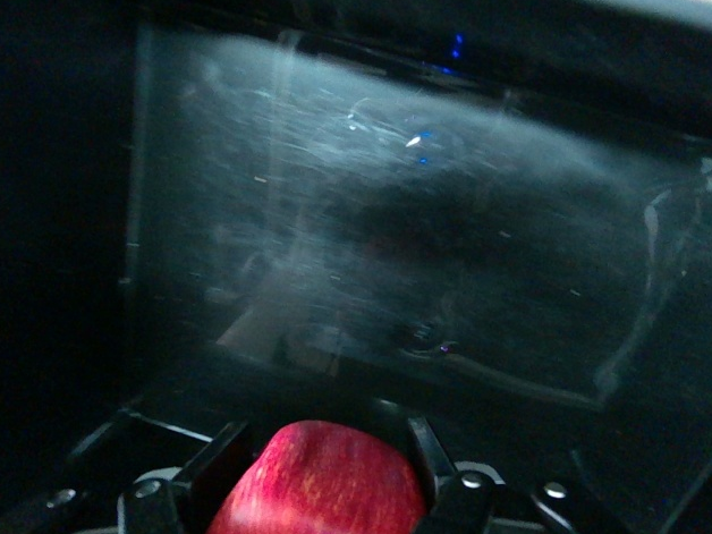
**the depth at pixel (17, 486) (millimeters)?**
200

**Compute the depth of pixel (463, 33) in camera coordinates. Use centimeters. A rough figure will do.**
15

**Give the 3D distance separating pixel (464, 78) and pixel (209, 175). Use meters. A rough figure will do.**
0.12

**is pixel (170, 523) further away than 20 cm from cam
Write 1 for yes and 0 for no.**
0

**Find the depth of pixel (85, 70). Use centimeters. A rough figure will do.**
17

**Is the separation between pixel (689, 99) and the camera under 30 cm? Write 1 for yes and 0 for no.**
1

